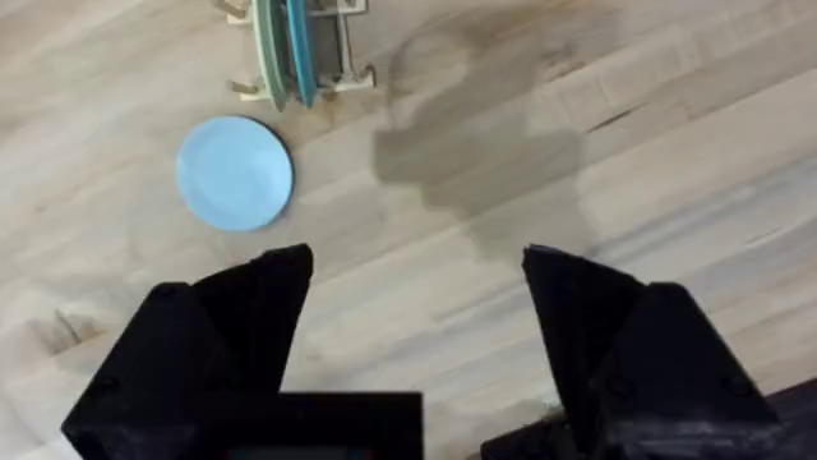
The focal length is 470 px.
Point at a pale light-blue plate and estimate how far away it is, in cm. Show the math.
Pixel: (234, 165)
Edges: (176, 173), (292, 173)
Apparent size = 292 - 176 = 116 px
Physical size ≈ 11.7 cm
Distance from the camera = focal length × physical size / apparent size = 470 × 11.7 / 116 = 47.4 cm
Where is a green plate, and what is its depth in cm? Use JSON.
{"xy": [273, 19], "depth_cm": 35.1}
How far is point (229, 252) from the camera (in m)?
0.487
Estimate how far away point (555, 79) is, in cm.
44.2
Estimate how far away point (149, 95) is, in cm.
45.6
